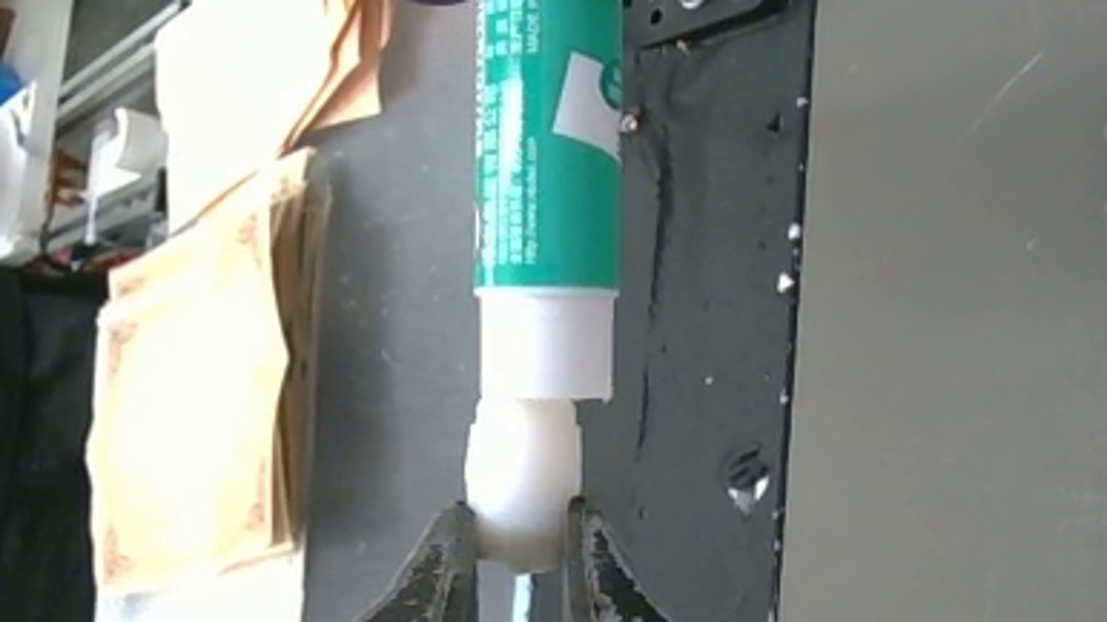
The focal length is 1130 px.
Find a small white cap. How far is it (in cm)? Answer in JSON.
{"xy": [529, 442], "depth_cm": 14.3}
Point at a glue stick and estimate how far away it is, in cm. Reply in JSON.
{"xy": [546, 116], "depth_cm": 14.1}
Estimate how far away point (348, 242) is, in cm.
58.6
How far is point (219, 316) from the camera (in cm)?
62.2
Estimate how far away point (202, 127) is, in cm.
70.3
